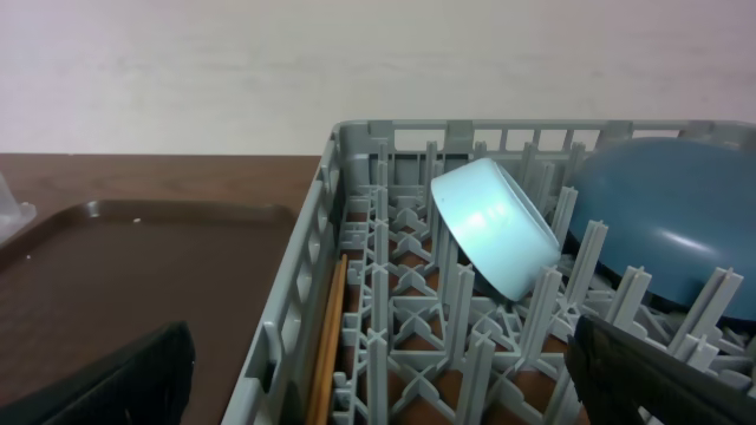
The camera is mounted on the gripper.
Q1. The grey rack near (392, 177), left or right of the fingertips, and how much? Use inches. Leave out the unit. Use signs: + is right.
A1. 0.8

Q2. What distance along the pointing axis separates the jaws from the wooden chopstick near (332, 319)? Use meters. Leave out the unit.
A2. 0.162

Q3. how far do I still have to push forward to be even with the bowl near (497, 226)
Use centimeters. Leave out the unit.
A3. 16.6

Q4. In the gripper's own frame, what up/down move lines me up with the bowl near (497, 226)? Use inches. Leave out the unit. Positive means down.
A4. 1.9

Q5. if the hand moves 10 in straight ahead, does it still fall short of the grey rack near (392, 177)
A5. yep

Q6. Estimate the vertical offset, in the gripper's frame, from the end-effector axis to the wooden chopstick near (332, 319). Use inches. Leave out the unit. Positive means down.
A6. 5.0

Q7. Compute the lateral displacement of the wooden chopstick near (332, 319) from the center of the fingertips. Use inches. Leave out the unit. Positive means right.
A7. -1.3

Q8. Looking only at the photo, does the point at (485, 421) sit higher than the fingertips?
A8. nope

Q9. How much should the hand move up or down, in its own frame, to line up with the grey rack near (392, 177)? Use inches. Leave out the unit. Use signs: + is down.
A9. 3.4

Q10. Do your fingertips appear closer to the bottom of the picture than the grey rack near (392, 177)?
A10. yep

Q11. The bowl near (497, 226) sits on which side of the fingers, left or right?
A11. right

